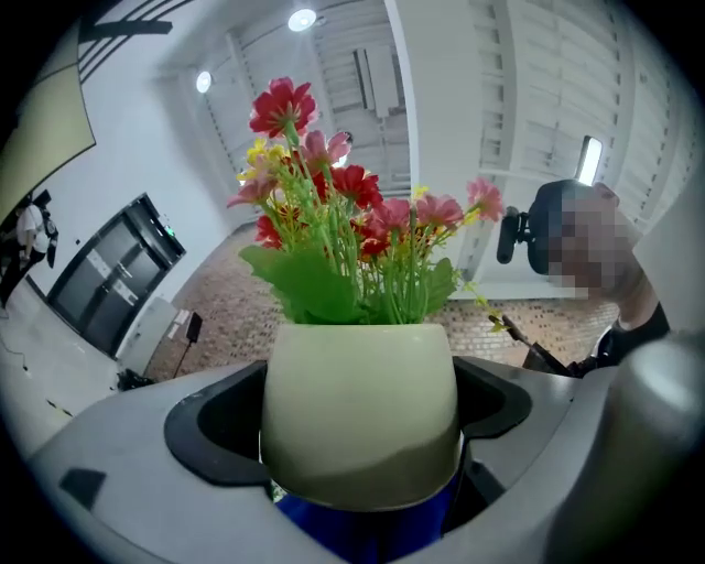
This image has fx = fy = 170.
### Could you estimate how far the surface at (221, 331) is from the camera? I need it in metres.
The surface at (221, 331) sits about 2.011 m away.

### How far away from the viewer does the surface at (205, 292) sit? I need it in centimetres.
The surface at (205, 292) sits about 273.5 cm away.

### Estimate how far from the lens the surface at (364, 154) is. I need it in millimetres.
Maybe 3608 mm.

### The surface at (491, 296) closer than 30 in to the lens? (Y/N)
N.

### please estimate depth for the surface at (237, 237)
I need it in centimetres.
About 425.8 cm from the camera.

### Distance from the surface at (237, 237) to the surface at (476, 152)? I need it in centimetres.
The distance is about 556.2 cm.

